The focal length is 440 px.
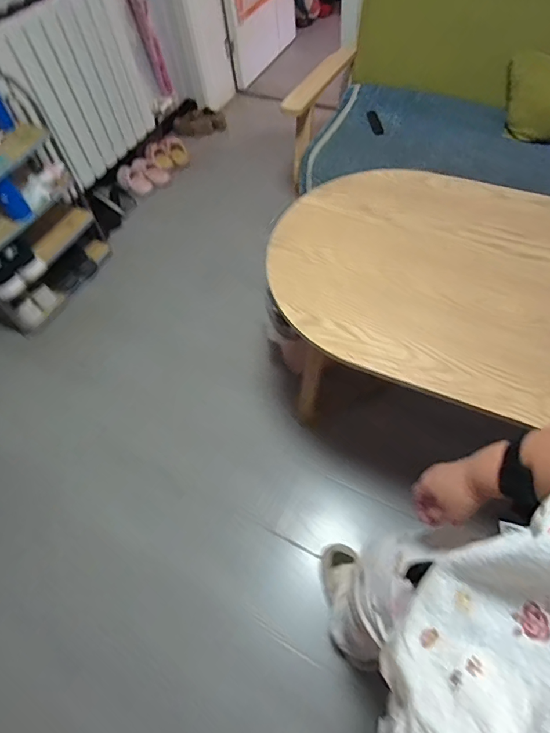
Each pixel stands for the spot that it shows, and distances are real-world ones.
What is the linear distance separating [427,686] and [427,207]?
3.189ft

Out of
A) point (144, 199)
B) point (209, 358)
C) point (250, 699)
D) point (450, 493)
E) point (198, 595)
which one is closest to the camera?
point (450, 493)

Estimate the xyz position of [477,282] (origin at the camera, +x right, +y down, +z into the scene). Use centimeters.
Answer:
(41.8, -17.9, 87.8)

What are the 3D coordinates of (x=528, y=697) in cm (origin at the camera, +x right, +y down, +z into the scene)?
(11.7, 14.9, 22.3)

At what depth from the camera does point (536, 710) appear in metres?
0.217

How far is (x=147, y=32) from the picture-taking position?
6.266 feet

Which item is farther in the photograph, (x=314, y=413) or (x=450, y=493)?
(x=314, y=413)

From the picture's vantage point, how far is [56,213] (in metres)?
1.662

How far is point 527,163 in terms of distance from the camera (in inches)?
54.39

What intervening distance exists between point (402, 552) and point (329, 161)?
1297 mm

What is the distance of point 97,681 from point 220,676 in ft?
0.995

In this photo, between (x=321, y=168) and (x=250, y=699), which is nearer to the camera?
(x=250, y=699)

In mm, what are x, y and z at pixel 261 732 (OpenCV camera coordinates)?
(-27, 775, 1073)

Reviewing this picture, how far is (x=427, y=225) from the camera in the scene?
97.7cm

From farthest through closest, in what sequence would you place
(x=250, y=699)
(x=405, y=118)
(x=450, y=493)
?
(x=405, y=118) → (x=250, y=699) → (x=450, y=493)

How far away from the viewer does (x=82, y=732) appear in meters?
1.134

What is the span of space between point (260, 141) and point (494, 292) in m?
1.774

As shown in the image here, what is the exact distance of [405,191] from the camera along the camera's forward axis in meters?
1.035

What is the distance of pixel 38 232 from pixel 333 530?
144.3 centimetres

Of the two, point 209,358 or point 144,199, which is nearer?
point 209,358

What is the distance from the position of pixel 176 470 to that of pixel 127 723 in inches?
21.67

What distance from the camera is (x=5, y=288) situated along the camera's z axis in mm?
1485

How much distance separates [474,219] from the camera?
0.966 m
